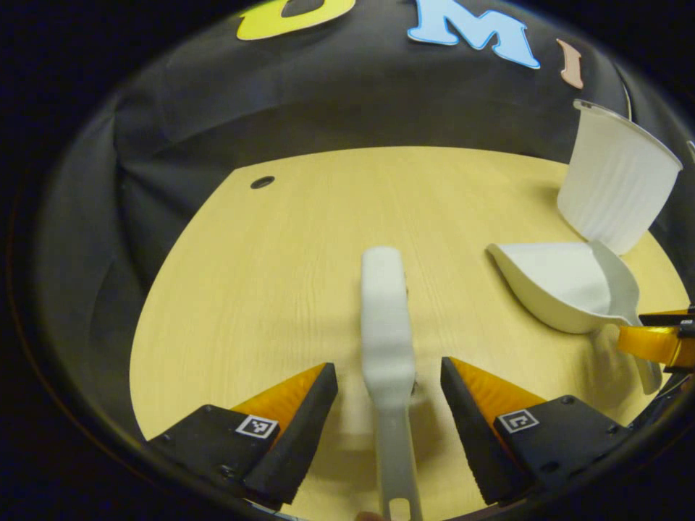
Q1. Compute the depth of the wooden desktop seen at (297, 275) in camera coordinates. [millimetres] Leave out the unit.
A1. 255

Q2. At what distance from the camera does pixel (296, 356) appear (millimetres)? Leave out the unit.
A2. 189

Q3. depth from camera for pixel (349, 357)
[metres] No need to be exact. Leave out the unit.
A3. 0.18

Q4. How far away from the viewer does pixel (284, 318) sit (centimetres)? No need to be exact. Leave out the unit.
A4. 22

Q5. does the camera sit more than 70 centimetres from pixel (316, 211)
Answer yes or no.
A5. no

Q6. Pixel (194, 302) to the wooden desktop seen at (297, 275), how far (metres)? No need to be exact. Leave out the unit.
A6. 0.15

